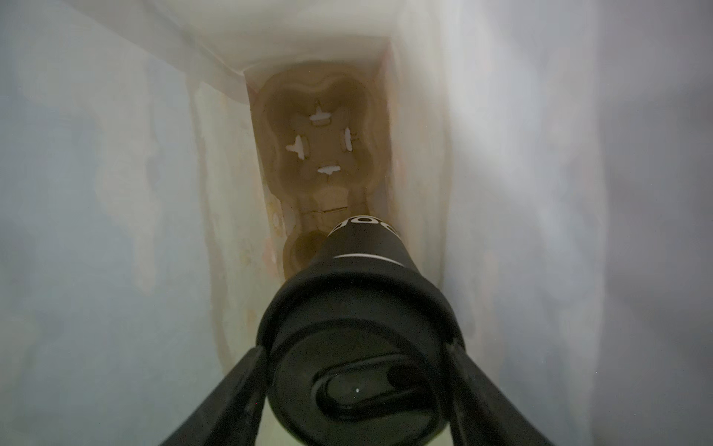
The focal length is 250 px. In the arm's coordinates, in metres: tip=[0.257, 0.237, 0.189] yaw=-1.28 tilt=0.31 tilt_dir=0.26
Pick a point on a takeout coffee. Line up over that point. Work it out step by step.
Takeout coffee: at (358, 305)
Going straight down, the gripper lands at: (349, 359)
Error right in the image ≈ 0.003 m
Error up in the image ≈ 0.026 m
Image right, in the arm's axes = (cos(yaw), sin(yaw)) = (cos(-1.28), sin(-1.28)) = (0.287, -0.958)
Image up, in the arm's axes = (-sin(yaw), cos(yaw)) = (0.958, 0.287)
Move = error right * image right + error up * image up = 0.003 * (0.287, -0.958) + 0.026 * (0.958, 0.287) = (0.026, 0.005) m
New position = tip + move = (0.257, 0.237) + (0.026, 0.005) = (0.283, 0.242) m
Length of the move = sqrt(0.026^2 + 0.005^2) = 0.026 m
Lined up before moving (within 0.02 m)? 0.026 >= 0.02, so no
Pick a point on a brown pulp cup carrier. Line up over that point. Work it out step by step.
Brown pulp cup carrier: at (320, 142)
Going straight down, the gripper lands at: (349, 359)
Error right in the image ≈ -0.027 m
Error up in the image ≈ 0.093 m
Image right, in the arm's axes = (cos(yaw), sin(yaw)) = (cos(-1.28), sin(-1.28)) = (0.287, -0.958)
Image up, in the arm's axes = (-sin(yaw), cos(yaw)) = (0.958, 0.287)
Move = error right * image right + error up * image up = -0.027 * (0.287, -0.958) + 0.093 * (0.958, 0.287) = (0.081, 0.053) m
New position = tip + move = (0.257, 0.237) + (0.081, 0.053) = (0.338, 0.290) m
Length of the move = sqrt(0.081^2 + 0.053^2) = 0.097 m
Lined up before moving (within 0.02 m)? 0.097 >= 0.02, so no
